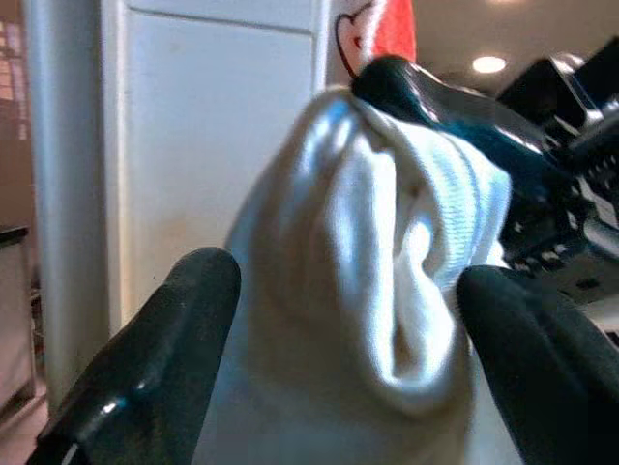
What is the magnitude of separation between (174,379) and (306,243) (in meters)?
0.043

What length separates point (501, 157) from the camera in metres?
0.112

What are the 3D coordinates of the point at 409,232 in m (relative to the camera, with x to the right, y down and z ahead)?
(0.022, 0.000, 0.089)

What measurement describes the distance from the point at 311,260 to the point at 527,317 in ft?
0.151

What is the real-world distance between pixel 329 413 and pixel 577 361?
0.179ft

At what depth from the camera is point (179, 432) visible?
0.065 metres

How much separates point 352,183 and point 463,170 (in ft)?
0.086

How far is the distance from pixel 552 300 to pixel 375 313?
35 millimetres

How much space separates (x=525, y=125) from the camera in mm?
117

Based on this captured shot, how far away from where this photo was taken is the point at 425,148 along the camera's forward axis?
9.0 centimetres

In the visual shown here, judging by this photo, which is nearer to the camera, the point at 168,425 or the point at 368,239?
the point at 168,425

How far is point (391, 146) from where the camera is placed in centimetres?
9.3

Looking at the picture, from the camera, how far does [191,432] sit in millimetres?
69

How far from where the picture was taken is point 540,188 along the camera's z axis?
0.117m

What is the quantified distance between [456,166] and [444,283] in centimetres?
2.7

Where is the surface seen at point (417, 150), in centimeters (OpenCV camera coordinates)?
(2.4, -1.8, 8.9)

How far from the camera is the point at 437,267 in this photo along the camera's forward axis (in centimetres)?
8.9

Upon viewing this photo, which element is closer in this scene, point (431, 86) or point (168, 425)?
point (168, 425)

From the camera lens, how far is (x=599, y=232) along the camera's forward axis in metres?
0.113

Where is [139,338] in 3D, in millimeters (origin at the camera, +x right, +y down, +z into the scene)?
(-28, 17, 63)

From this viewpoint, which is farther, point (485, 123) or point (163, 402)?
point (485, 123)
